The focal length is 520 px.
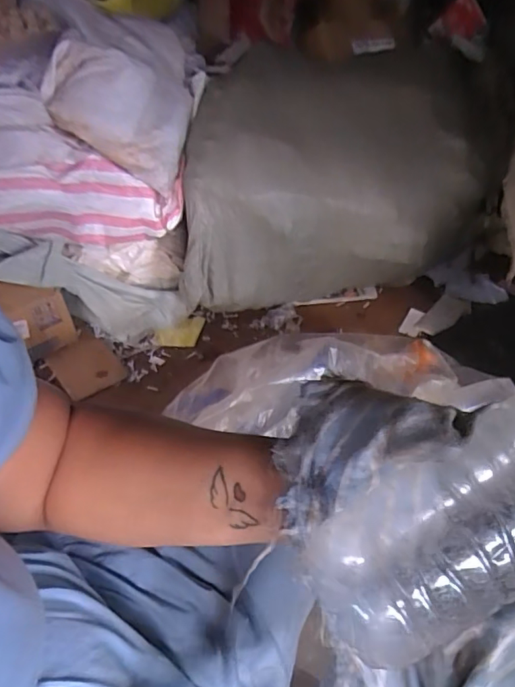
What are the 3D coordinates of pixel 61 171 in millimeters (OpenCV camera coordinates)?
(-402, -349, 1204)

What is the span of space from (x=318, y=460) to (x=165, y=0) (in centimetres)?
167.8

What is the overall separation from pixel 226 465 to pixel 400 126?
4.034ft

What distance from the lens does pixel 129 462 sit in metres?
0.305

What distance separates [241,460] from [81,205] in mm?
1100

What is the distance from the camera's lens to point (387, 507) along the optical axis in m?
0.213

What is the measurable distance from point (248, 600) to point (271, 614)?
4.0 centimetres

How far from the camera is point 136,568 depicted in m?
0.456

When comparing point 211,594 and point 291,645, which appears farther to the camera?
point 291,645

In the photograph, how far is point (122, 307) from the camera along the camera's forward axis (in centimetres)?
143.6

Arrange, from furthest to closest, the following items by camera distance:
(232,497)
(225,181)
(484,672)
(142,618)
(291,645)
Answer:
(225,181)
(291,645)
(142,618)
(232,497)
(484,672)

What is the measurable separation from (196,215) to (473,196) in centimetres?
66.0

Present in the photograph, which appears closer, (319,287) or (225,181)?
(225,181)

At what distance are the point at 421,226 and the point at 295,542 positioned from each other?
1172 millimetres

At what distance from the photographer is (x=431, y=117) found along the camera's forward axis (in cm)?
127.6

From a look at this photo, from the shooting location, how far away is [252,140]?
1.230 m

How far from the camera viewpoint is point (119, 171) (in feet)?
4.001

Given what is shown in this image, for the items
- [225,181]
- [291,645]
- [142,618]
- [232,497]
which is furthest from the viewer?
[225,181]

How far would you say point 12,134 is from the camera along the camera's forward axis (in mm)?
1126

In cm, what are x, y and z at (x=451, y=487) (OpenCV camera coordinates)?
(8.1, 6.0, 20.0)

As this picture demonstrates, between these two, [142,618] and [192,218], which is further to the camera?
[192,218]

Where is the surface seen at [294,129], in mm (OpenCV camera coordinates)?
(98, -481, 1260)

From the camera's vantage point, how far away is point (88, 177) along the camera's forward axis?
1.224m
